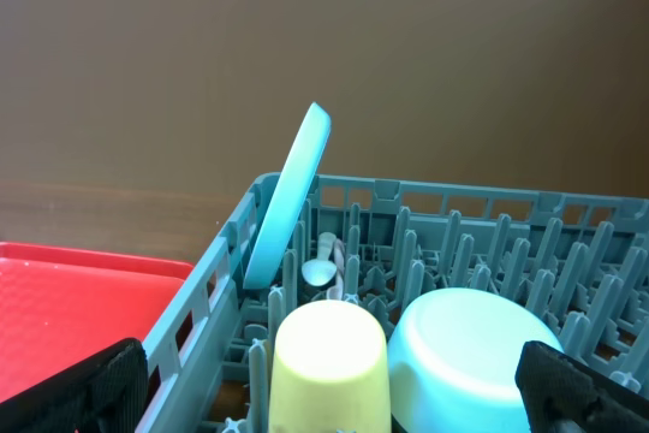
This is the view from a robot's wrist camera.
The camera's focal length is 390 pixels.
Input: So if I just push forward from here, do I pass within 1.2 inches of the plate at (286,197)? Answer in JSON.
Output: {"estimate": false}
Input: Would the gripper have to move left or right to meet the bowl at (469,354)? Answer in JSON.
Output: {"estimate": "right"}
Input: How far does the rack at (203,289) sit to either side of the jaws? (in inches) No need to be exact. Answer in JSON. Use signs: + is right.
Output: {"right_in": -4}
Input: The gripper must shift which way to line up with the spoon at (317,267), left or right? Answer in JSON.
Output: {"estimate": "left"}
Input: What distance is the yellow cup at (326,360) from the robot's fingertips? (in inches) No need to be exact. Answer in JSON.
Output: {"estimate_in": 4}
